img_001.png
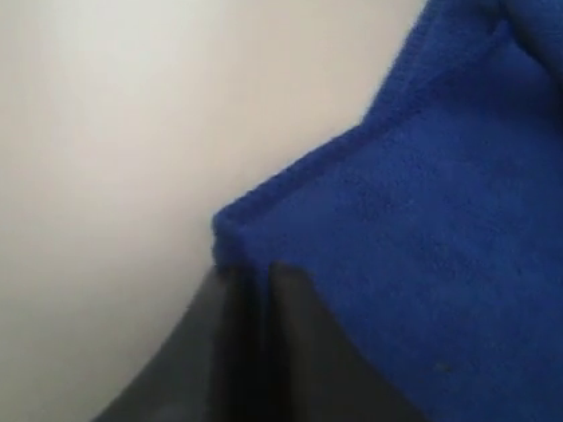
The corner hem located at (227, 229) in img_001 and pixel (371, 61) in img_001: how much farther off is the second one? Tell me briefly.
Roughly 56 mm.
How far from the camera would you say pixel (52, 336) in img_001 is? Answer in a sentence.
It's roughly 135 mm from the lens.
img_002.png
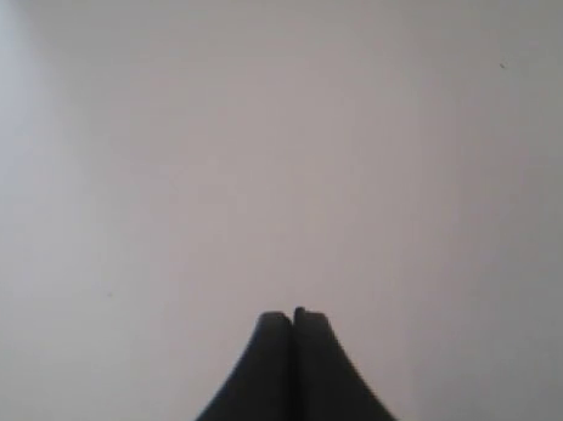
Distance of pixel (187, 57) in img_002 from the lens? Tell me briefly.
422 mm, roughly.
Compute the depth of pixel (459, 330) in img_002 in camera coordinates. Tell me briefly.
About 256 mm from the camera.
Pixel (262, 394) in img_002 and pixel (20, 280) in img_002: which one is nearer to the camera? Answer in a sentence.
Pretty sure it's pixel (262, 394) in img_002.
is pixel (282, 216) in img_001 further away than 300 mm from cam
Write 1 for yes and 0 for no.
0
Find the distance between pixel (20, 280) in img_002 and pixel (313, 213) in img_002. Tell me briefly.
Close to 149 mm.
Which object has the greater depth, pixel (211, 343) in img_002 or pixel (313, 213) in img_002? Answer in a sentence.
It would be pixel (313, 213) in img_002.
